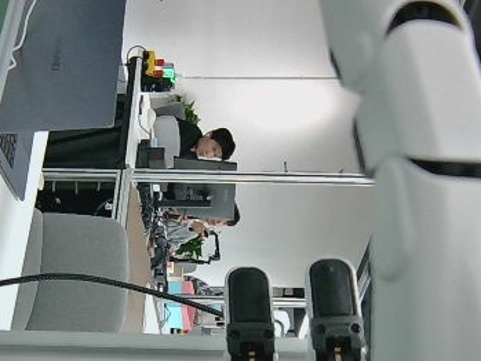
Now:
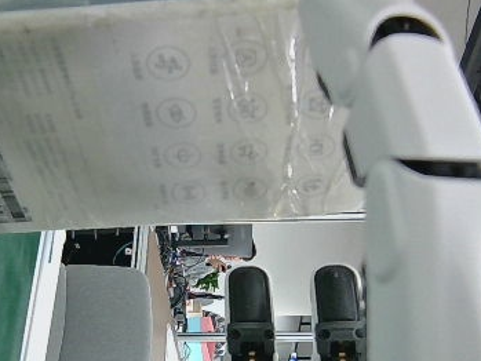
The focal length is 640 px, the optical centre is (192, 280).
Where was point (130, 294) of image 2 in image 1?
[107, 246]
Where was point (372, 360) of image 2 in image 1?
on the gripper
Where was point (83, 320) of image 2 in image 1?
[59, 269]
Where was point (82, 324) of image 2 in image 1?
[57, 273]
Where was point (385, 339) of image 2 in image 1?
on the gripper
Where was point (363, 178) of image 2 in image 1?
on the gripper
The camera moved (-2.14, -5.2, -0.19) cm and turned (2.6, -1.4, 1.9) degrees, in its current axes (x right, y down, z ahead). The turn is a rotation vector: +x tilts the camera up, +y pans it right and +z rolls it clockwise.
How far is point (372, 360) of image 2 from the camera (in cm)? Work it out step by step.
Match in image 1: it moves with the camera, so can't triangulate
Estimated depth ≈ 8.9 cm
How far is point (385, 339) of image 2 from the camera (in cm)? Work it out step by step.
Match in image 1: it moves with the camera, so can't triangulate
Estimated depth ≈ 8.6 cm
